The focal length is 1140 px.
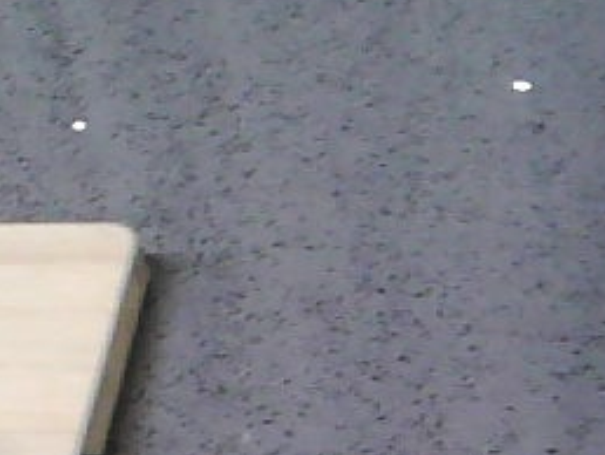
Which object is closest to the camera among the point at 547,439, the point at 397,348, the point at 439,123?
the point at 547,439

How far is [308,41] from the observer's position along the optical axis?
1.406 feet

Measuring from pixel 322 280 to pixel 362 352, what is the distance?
32mm

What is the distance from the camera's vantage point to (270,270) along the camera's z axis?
339mm

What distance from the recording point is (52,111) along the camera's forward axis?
41.1 centimetres

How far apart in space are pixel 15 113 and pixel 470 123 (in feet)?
0.524

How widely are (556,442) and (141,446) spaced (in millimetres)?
106

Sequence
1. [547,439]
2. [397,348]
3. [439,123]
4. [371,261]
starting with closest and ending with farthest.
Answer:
[547,439]
[397,348]
[371,261]
[439,123]

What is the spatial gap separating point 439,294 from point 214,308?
65mm

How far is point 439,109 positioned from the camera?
389 mm

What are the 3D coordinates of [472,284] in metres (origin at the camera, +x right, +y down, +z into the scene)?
(0.049, 0.016, 0.327)

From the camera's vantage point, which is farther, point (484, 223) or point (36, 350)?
point (484, 223)

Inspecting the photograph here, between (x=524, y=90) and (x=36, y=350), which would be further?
(x=524, y=90)

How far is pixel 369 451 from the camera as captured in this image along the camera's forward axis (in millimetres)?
286

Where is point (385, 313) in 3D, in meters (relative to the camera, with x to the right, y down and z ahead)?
(0.023, 0.024, 0.321)

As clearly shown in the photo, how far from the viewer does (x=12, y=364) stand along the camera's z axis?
0.974ft

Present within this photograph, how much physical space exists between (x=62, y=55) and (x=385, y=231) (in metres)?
0.160

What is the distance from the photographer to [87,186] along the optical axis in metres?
0.377

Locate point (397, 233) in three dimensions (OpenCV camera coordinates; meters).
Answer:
(0.029, 0.002, 0.346)

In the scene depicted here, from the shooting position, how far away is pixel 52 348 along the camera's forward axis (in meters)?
0.300

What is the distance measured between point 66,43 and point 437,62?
141 mm

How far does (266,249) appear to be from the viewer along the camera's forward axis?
0.346 m

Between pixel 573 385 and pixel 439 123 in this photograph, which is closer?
pixel 573 385
